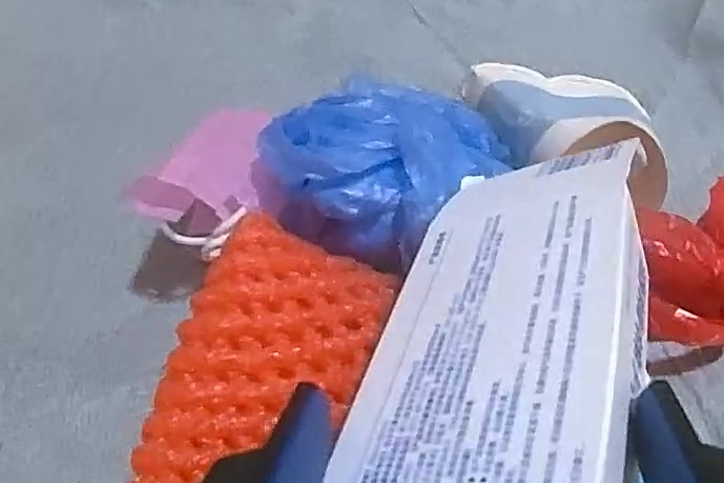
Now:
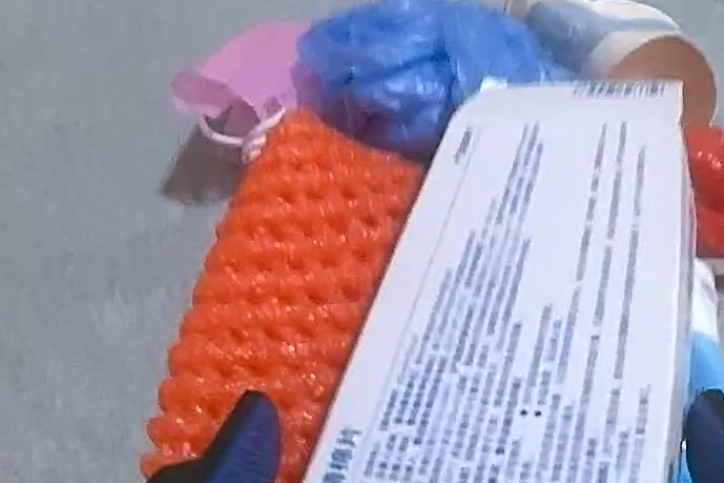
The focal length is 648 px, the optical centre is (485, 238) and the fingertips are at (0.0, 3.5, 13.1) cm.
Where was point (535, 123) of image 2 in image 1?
[496, 215]
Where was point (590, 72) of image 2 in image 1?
[541, 155]
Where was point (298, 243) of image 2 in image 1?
[254, 353]
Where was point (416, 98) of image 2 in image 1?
[374, 204]
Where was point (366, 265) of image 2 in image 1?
[319, 375]
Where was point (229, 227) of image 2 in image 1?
[188, 335]
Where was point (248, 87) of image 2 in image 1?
[208, 188]
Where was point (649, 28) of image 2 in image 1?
[602, 112]
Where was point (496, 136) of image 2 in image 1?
[463, 234]
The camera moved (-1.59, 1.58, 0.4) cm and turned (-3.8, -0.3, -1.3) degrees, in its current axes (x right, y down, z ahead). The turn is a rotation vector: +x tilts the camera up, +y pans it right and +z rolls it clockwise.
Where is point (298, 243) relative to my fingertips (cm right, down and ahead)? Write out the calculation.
Match in image 1: (254, 353)
Lens distortion: too large to triangulate
Estimated depth: about 13.9 cm
Right of the camera = (x - centre x) * depth / focal length = (298 - 485) * 13.9 / 648 = -4.0 cm
Down from the camera = (y - centre y) * depth / focal length = (243 - 238) * 13.9 / 648 = 0.1 cm
From the fingertips = (right, down, depth) - fingertips = (-4.0, 0.1, 13.9) - (0.0, 3.5, 13.1) = (-4.0, -3.4, 0.8) cm
Between the fingers? no
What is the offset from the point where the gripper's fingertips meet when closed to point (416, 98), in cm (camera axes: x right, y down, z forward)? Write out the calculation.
Match in image 1: (374, 204)
Lens distortion: small
Without the rotation = (374, 204) rotated by (3.8, 0.3, 1.3) degrees = (378, 158)
Shift in y = 158 - 98 = 60 px
Pixels from centre = 158 - 238 = -80 px
Depth = (focal length * move down - pixels from centre * move ahead) / shift = (648 * 1.58 - (-80) * 0.4) / 60 = (1023.84 - (-32)) / 60 = 1055.84 / 60 = 17.6 cm
Right of the camera = (x - centre x) * depth / focal length = (416 - 485) * 17.6 / 648 = -1.9 cm
Down from the camera = (y - centre y) * depth / focal length = (98 - 238) * 17.6 / 648 = -3.8 cm
From the fingertips = (right, down, depth) - fingertips = (-1.9, -3.8, 17.6) - (0.0, 3.5, 13.1) = (-1.9, -7.3, 4.5) cm
Between the fingers? no
